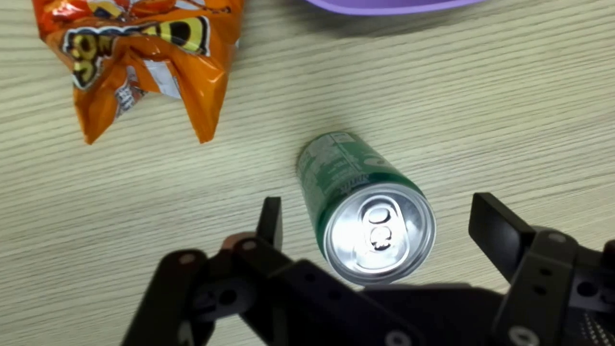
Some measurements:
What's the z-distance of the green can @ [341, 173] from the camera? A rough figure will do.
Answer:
17 centimeters.
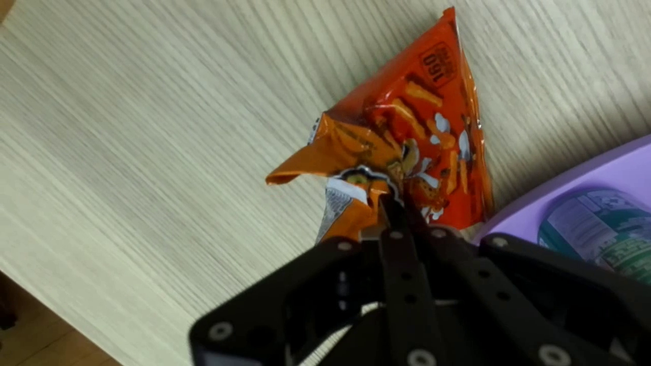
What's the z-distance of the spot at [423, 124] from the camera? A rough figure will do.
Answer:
16 centimeters.
